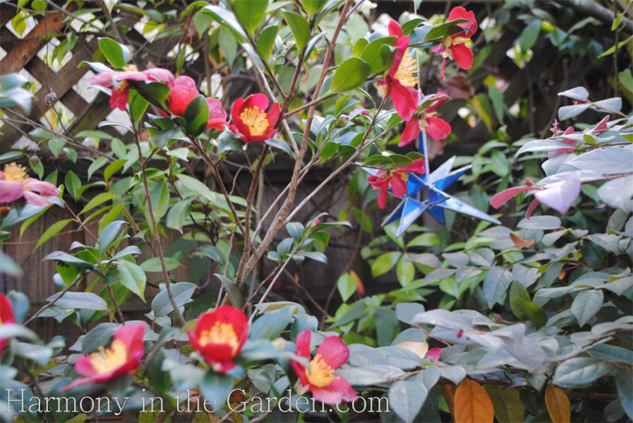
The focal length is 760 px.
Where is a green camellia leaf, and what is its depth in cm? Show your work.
Position in the image: (444, 30)
Edges: (420, 43), (467, 20)
Apparent size = √((467 − 420)² + (43 − 20)²) = 52 px
Physical size ≈ 5.2 cm
Depth = focal length × physical size ÷ apparent size = 760 × 5.2 ÷ 52 = 76.0 cm
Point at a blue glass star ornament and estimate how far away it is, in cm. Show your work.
Position in the image: (433, 194)
Edges: (389, 193), (498, 221)
Apparent size = √((498 − 389)² + (221 − 193)²) = 113 px
Physical size ≈ 15.7 cm
Depth = focal length × physical size ÷ apparent size = 760 × 15.7 ÷ 113 = 105.6 cm
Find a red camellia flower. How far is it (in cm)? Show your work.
Position in the image: (401, 75)
Edges: (395, 21), (403, 119)
Apparent size = √((403 − 395)² + (119 − 21)²) = 98 px
Physical size ≈ 9.5 cm
Depth = focal length × physical size ÷ apparent size = 760 × 9.5 ÷ 98 = 73.7 cm
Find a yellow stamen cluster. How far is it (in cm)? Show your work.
Position in the image: (220, 336)
Edges: (200, 334), (239, 340)
Apparent size = √((239 − 200)² + (340 − 334)²) = 39 px
Physical size ≈ 3.2 cm
Depth = focal length × physical size ÷ apparent size = 760 × 3.2 ÷ 39 = 62.4 cm
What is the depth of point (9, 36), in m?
1.271
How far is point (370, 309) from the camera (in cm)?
124.2
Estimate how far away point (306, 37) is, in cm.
66.5
